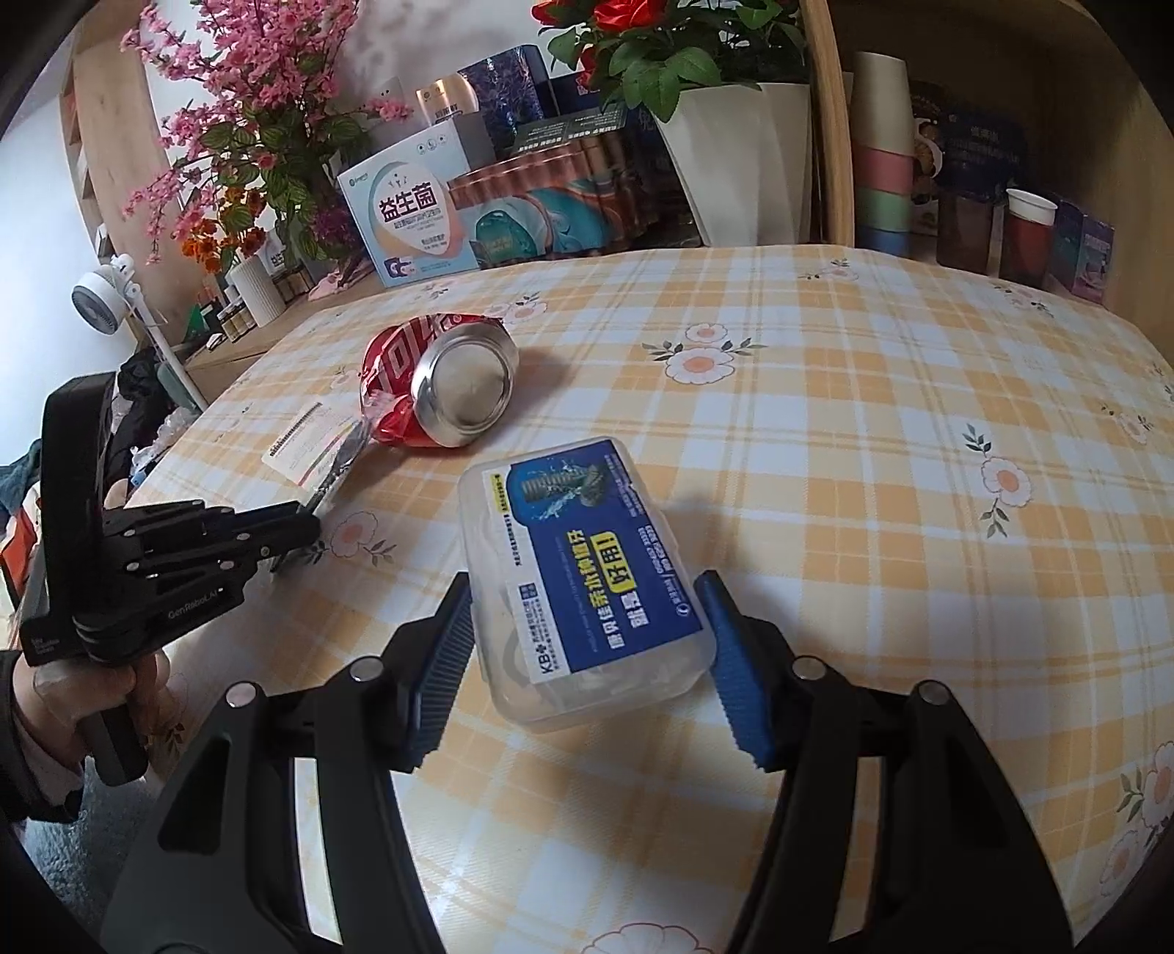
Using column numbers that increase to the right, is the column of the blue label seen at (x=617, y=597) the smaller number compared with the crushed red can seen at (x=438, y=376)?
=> no
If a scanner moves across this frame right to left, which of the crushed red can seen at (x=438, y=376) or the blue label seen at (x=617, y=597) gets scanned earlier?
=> the blue label
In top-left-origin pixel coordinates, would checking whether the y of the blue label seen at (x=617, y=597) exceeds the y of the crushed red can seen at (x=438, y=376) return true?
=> yes
